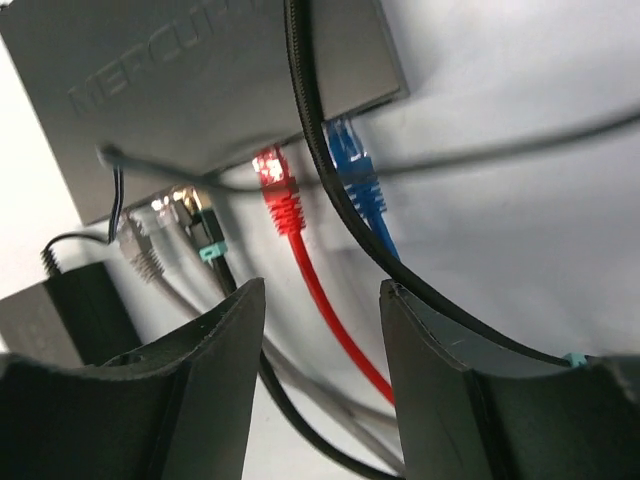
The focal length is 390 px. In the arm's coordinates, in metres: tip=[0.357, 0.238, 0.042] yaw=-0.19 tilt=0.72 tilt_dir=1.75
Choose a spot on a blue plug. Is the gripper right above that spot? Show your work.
Blue plug: pixel (353, 172)
Going straight down, the gripper lands at: (341, 266)
Gap right in the image ≈ 0.010 m
Gap up in the image ≈ 0.043 m
Image right, in the arm's axes = (cos(yaw), sin(yaw)) = (cos(-0.19), sin(-0.19)) = (0.982, -0.189)
Image up, in the arm's axes = (-sin(yaw), cos(yaw)) = (0.189, 0.982)
Move = gap right × image right + gap up × image up = 0.010 × (0.982, -0.189) + 0.043 × (0.189, 0.982) = (0.018, 0.040) m
New position = tip + move = (0.357, 0.238) + (0.018, 0.040) = (0.375, 0.278) m
Length of the move = √(0.018² + 0.040²) = 0.044 m
Lined up (within 0.02 m)? 0.044 ≥ 0.02, so no
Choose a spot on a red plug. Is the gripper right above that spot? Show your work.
Red plug: pixel (279, 192)
Going straight down, the gripper lands at: (341, 266)
Gap right in the image ≈ -0.022 m
Gap up in the image ≈ 0.034 m
Image right, in the arm's axes = (cos(yaw), sin(yaw)) = (cos(-0.19), sin(-0.19)) = (0.982, -0.189)
Image up, in the arm's axes = (-sin(yaw), cos(yaw)) = (0.189, 0.982)
Move = gap right × image right + gap up × image up = -0.022 × (0.982, -0.189) + 0.034 × (0.189, 0.982) = (-0.015, 0.038) m
New position = tip + move = (0.357, 0.238) + (-0.015, 0.038) = (0.342, 0.276) m
Length of the move = √((-0.015)² + 0.038²) = 0.041 m
Lined up (within 0.02 m)? 0.041 ≥ 0.02, so no
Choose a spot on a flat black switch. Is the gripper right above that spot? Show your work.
Flat black switch: pixel (220, 80)
Going straight down, the gripper lands at: (341, 266)
Gap right in the image ≈ -0.040 m
Gap up in the image ≈ 0.078 m
Image right, in the arm's axes = (cos(yaw), sin(yaw)) = (cos(-0.19), sin(-0.19)) = (0.982, -0.189)
Image up, in the arm's axes = (-sin(yaw), cos(yaw)) = (0.189, 0.982)
Move = gap right × image right + gap up × image up = -0.040 × (0.982, -0.189) + 0.078 × (0.189, 0.982) = (-0.025, 0.084) m
New position = tip + move = (0.357, 0.238) + (-0.025, 0.084) = (0.332, 0.322) m
Length of the move = √((-0.025)² + 0.084²) = 0.088 m
Lined up (within 0.02 m)? 0.088 ≥ 0.02, so no
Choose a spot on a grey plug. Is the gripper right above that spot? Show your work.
Grey plug: pixel (141, 249)
Going straight down, the gripper lands at: (341, 266)
Gap right in the image ≈ -0.093 m
Gap up in the image ≈ 0.007 m
Image right, in the arm's axes = (cos(yaw), sin(yaw)) = (cos(-0.19), sin(-0.19)) = (0.982, -0.189)
Image up, in the arm's axes = (-sin(yaw), cos(yaw)) = (0.189, 0.982)
Move = gap right × image right + gap up × image up = -0.093 × (0.982, -0.189) + 0.007 × (0.189, 0.982) = (-0.090, 0.024) m
New position = tip + move = (0.357, 0.238) + (-0.090, 0.024) = (0.267, 0.262) m
Length of the move = √((-0.090)² + 0.024²) = 0.093 m
Lined up (within 0.02 m)? 0.093 ≥ 0.02, so no
